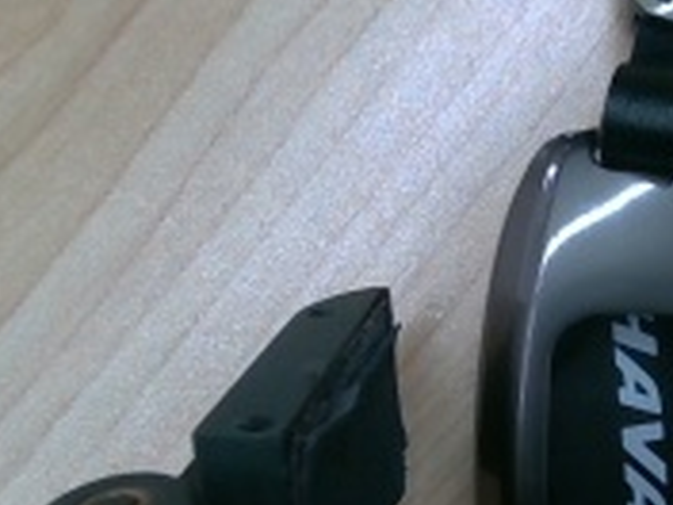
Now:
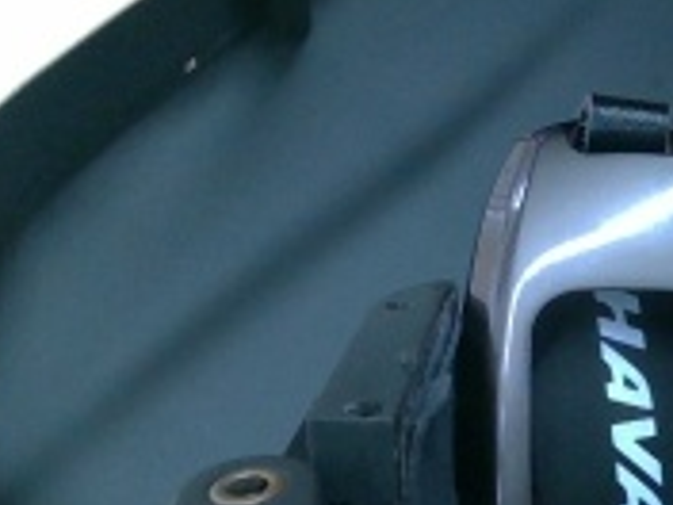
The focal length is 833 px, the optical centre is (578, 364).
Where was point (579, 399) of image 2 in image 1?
moved
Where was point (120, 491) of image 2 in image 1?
out of view
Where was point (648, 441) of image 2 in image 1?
moved
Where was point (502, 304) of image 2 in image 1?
moved
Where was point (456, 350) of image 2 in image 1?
on the gripper
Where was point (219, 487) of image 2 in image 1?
on the gripper
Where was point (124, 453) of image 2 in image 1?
out of view
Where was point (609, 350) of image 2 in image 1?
moved
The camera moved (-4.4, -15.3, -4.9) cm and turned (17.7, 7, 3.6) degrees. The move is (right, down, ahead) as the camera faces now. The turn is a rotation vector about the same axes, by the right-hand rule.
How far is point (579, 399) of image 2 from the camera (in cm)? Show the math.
In image 1: it moved, so can't triangulate
Depth by eye ~ 9.1 cm
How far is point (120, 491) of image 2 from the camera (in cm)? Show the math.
In image 1: out of view, so can't triangulate
Depth by eye ~ 18.9 cm
